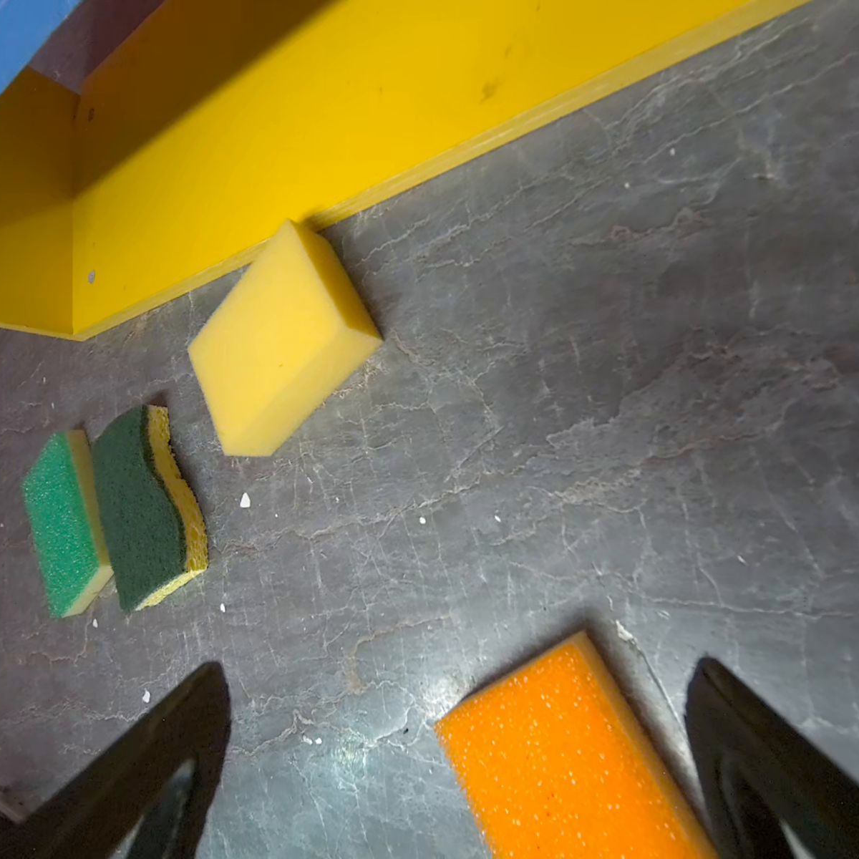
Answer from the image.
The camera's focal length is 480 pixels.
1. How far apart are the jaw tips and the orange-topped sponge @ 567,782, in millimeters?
Close to 106 millimeters.
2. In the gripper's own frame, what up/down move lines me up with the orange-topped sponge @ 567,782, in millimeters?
Move the gripper 92 millimeters down.
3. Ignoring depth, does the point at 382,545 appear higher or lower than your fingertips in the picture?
The point at 382,545 is higher in the picture.
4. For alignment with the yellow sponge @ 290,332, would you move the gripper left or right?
I'm going with left.
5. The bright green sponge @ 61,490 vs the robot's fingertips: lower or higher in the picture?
The bright green sponge @ 61,490 is higher in the picture.
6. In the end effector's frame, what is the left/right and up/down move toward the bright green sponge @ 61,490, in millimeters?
You'd move 294 millimeters left and 116 millimeters down.
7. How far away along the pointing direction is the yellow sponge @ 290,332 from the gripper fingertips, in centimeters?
16.5 centimeters forward.
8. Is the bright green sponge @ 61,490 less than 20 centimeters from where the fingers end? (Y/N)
N
